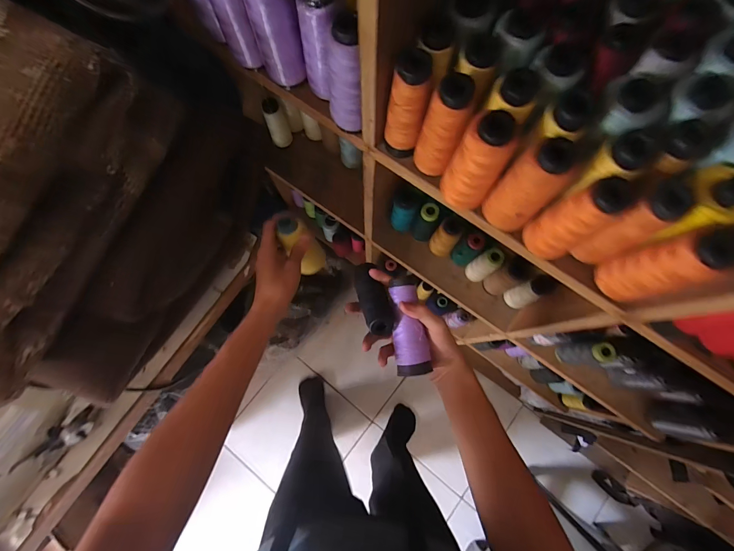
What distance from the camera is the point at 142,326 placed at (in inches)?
17.01

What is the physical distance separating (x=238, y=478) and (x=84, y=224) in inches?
43.92

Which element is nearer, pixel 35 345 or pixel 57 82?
pixel 57 82

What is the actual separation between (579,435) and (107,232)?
1.418 m

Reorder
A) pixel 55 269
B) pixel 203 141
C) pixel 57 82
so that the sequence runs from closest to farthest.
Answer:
pixel 57 82 < pixel 55 269 < pixel 203 141

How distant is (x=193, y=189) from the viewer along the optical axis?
1.495 ft

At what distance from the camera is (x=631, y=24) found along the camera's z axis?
294mm

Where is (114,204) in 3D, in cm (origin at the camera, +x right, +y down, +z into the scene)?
(-26.6, -7.5, 35.6)

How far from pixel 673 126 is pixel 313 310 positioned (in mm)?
1013

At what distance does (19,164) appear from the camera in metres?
0.261

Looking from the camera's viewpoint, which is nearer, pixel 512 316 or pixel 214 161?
pixel 214 161

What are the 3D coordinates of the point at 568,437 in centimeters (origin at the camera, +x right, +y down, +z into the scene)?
(71.3, 57.3, 118.9)

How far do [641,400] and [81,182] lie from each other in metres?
0.876

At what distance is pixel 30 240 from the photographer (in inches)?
11.50

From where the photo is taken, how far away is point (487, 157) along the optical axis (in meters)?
0.294

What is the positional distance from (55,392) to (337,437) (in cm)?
92.2

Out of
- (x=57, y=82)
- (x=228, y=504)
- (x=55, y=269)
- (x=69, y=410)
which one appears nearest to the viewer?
(x=57, y=82)

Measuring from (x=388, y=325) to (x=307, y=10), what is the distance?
32.5 centimetres

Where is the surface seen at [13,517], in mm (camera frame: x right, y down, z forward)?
(-574, 392, 546)

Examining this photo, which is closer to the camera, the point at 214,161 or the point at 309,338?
the point at 214,161

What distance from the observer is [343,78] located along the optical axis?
327 millimetres

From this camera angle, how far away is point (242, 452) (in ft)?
3.854

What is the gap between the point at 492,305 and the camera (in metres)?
0.678
